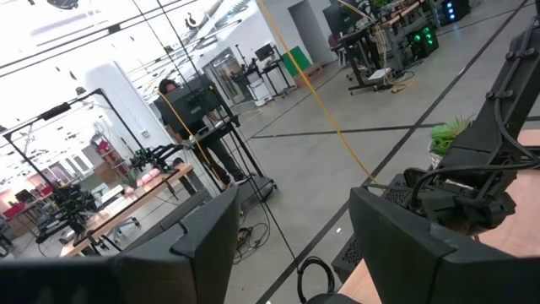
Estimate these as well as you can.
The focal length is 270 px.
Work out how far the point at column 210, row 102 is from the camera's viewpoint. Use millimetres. 2772 millimetres
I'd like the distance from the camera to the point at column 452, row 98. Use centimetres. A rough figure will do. 306 centimetres
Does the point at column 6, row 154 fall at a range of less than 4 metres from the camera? yes
